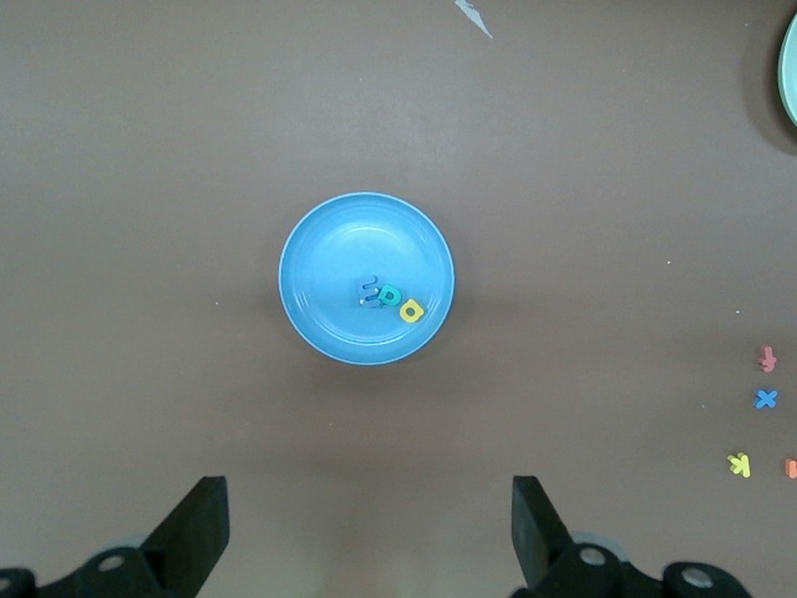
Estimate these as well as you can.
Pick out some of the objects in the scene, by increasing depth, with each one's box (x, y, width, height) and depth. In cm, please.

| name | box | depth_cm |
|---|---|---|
| blue plate | [279, 192, 176, 173] | 55.0 |
| blue letter X | [755, 389, 23, 20] | 60.9 |

